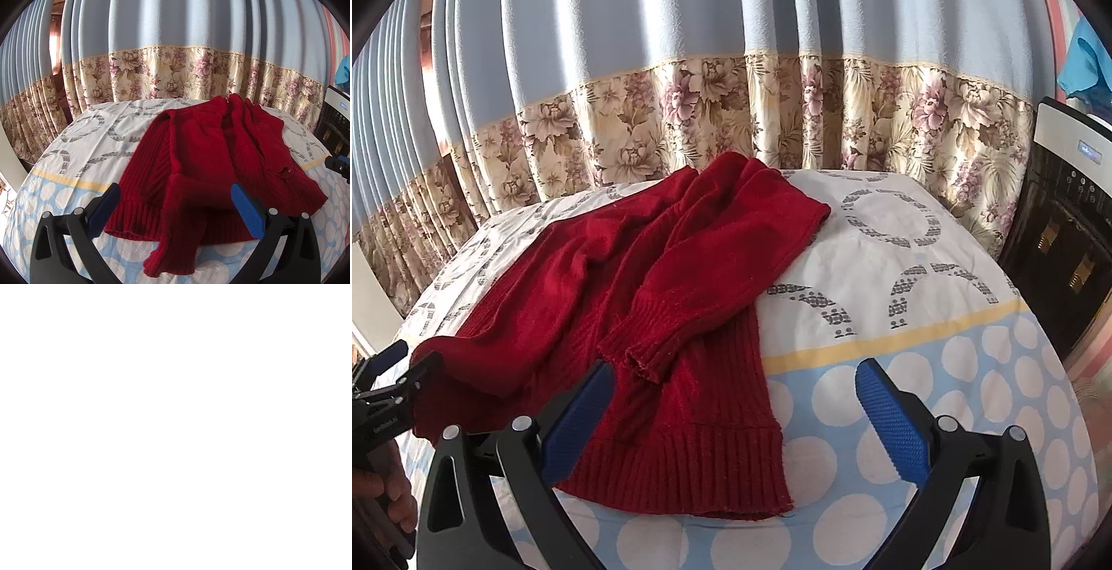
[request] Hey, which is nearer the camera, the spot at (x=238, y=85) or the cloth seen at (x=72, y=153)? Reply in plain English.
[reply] The cloth seen at (x=72, y=153) is nearer.
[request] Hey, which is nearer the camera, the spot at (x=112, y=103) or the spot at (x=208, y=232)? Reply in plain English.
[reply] The spot at (x=208, y=232) is nearer.
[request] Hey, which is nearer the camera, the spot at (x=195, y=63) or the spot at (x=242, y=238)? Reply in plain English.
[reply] The spot at (x=242, y=238) is nearer.
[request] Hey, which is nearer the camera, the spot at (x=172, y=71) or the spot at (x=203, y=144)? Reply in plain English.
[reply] The spot at (x=203, y=144) is nearer.
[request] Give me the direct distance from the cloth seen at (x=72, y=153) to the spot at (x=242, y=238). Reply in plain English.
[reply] It comes to 38.7 centimeters.
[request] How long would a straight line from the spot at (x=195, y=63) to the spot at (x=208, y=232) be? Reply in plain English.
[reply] That's roughly 70.2 centimeters.
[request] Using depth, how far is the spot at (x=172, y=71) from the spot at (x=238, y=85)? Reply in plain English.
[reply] approx 37.1 centimeters
